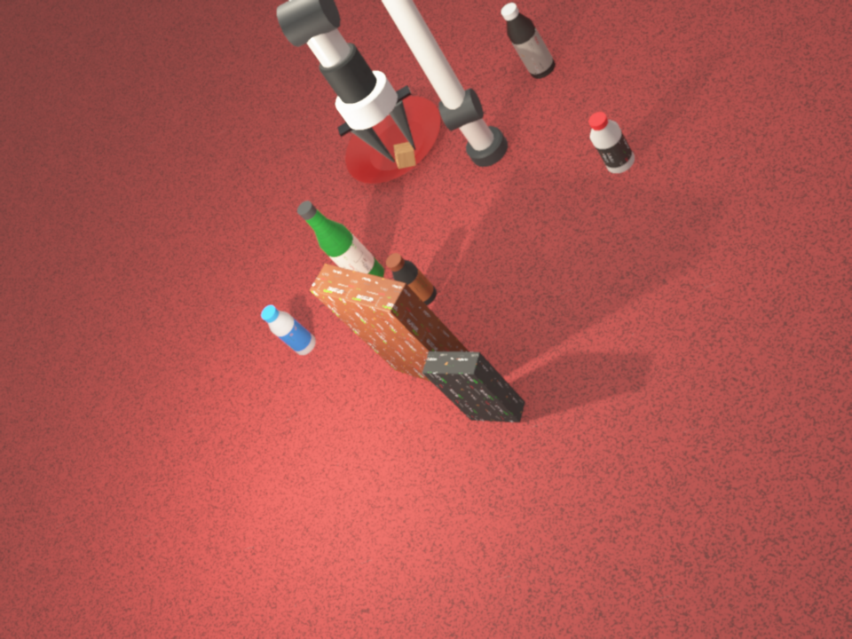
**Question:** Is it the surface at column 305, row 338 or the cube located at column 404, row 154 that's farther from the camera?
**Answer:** The surface at column 305, row 338 is the farther one.

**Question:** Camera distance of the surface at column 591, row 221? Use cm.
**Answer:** 182 centimetres, roughly.

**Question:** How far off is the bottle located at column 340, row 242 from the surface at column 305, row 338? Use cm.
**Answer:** That's roughly 20 centimetres.

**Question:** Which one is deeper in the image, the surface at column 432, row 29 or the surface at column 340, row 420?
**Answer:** The surface at column 432, row 29 is the more distant one.

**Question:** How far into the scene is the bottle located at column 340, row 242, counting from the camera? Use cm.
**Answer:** Approximately 189 centimetres.

